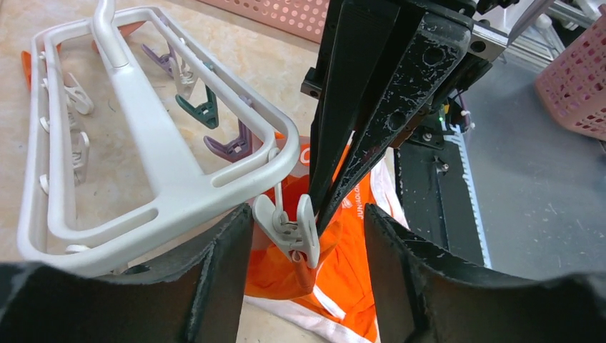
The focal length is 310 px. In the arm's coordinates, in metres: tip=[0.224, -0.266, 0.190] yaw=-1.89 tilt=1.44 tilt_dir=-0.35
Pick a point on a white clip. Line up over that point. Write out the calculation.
White clip: at (293, 236)
Where the gripper would land: (308, 211)
Error right in the picture: about -0.004 m
Error up in the picture: about -0.008 m
Picture right, in the arm's axes = (cos(yaw), sin(yaw)) = (cos(-1.89), sin(-1.89)) = (-0.314, -0.949)
Picture up, in the arm's axes = (-sin(yaw), cos(yaw)) = (0.949, -0.314)
Move = error right * picture right + error up * picture up = -0.004 * (-0.314, -0.949) + (-0.008) * (0.949, -0.314) = (-0.006, 0.006) m
Target = tip + move = (0.224, -0.266) + (-0.006, 0.006) = (0.218, -0.260) m
Length of the move = sqrt((-0.006)^2 + 0.006^2) = 0.008 m
Lined up before the move (within 0.02 m)? 0.008 < 0.02, so yes
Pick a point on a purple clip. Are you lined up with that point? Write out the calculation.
Purple clip: at (161, 60)
Where the gripper would land: (308, 211)
Error right in the picture: about -0.155 m
Error up in the picture: about 0.267 m
Picture right, in the arm's axes = (cos(yaw), sin(yaw)) = (cos(-1.89), sin(-1.89)) = (-0.314, -0.949)
Picture up, in the arm's axes = (-sin(yaw), cos(yaw)) = (0.949, -0.314)
Move = error right * picture right + error up * picture up = -0.155 * (-0.314, -0.949) + 0.267 * (0.949, -0.314) = (0.302, 0.063) m
Target = tip + move = (0.224, -0.266) + (0.302, 0.063) = (0.526, -0.203) m
Length of the move = sqrt(0.302^2 + 0.063^2) = 0.309 m
Lined up (within 0.02 m)? 0.309 >= 0.02, so no
